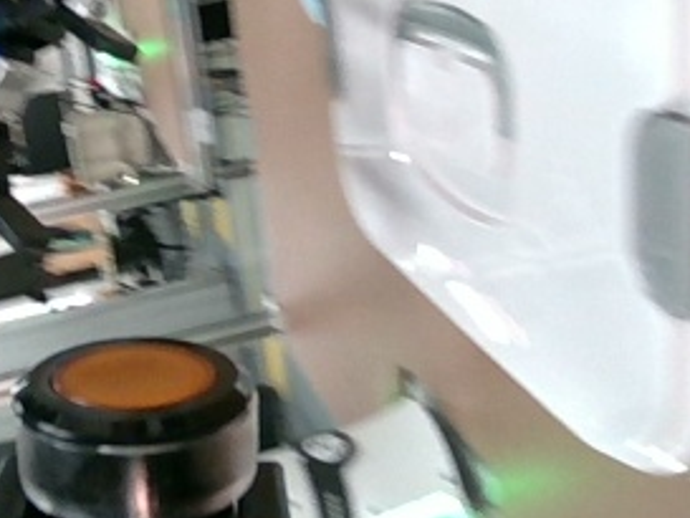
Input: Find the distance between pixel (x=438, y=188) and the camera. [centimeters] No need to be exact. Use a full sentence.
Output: In this image, the depth of pixel (x=438, y=188) is roughly 49 centimeters.
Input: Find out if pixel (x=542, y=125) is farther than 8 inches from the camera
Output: yes
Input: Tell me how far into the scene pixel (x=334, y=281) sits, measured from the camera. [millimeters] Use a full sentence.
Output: Pixel (x=334, y=281) lies at roughly 1278 millimeters from the camera.
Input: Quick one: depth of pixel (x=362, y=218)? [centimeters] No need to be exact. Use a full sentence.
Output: In this image, the depth of pixel (x=362, y=218) is roughly 60 centimeters.
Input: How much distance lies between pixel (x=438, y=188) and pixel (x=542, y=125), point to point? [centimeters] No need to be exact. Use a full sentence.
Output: The direct distance between pixel (x=438, y=188) and pixel (x=542, y=125) works out to 11 centimeters.
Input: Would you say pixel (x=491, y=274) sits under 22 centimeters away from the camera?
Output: no
